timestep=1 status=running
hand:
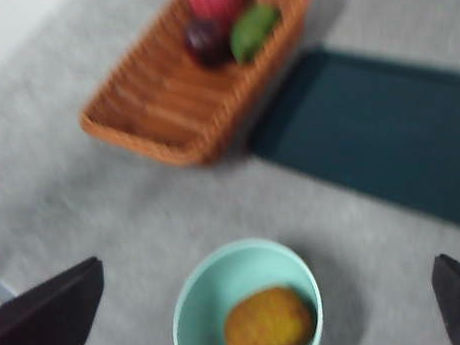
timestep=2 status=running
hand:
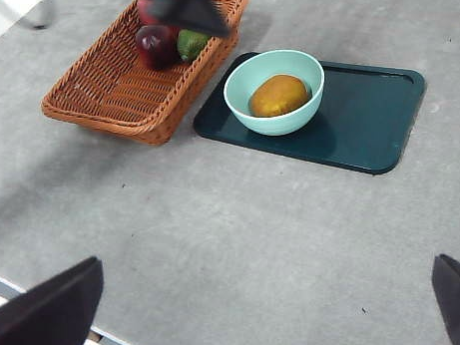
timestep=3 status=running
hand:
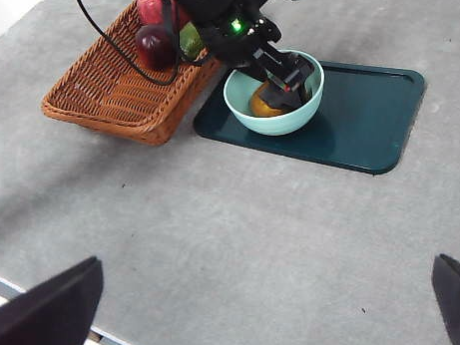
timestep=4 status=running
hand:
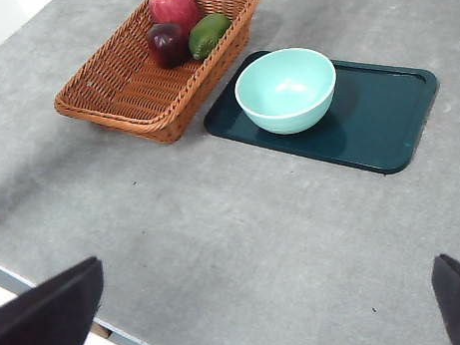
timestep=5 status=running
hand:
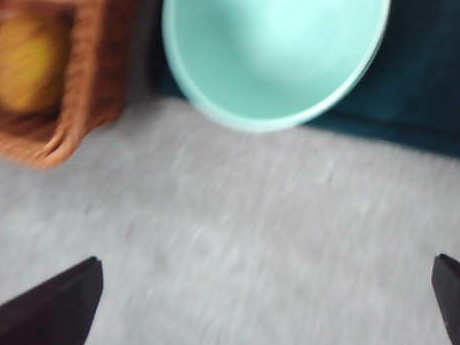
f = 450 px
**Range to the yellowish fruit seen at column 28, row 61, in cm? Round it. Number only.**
32

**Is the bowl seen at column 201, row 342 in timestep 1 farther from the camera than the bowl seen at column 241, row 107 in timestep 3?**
nope

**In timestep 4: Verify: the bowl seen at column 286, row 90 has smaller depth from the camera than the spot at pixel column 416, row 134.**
nope

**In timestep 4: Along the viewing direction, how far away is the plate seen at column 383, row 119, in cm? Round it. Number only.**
52

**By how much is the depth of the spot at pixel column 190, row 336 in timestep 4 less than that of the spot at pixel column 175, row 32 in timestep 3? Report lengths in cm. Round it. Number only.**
13

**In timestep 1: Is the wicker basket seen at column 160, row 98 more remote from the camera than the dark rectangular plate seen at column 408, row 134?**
yep

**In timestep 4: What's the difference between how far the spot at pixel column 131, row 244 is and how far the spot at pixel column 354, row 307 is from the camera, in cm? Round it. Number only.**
11

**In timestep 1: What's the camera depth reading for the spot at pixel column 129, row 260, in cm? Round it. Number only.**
48

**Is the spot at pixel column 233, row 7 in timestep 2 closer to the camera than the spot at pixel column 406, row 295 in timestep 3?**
nope

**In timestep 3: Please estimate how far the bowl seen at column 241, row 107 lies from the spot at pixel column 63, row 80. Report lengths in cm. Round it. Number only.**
26

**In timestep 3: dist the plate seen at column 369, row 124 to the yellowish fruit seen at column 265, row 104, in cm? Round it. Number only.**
13

